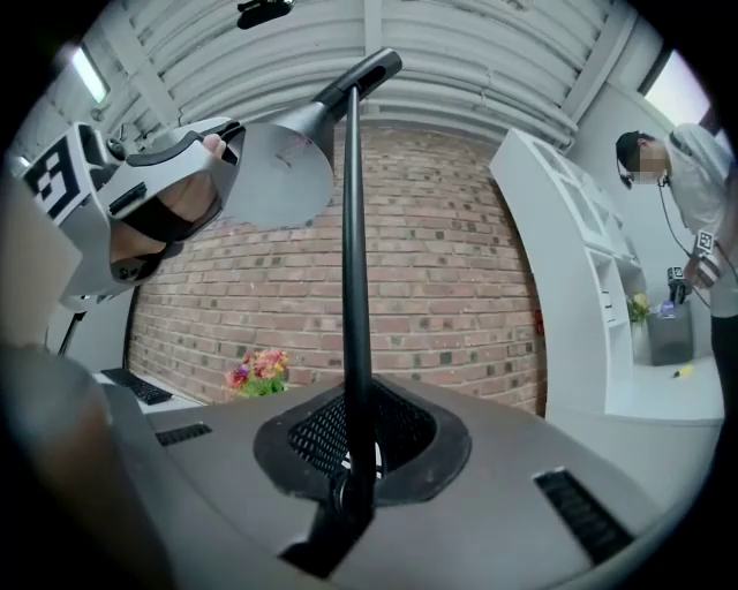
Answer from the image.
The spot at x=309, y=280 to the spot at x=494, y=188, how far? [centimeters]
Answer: about 104.9 centimeters
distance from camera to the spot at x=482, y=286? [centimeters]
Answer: about 59.7 centimeters
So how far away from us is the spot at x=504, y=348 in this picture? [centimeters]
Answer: about 52.8 centimeters
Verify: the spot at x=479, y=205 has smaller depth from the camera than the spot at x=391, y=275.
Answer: no
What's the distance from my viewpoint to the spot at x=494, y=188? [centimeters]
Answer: about 76.0 centimeters
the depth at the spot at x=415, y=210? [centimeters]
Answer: about 69.5 centimeters
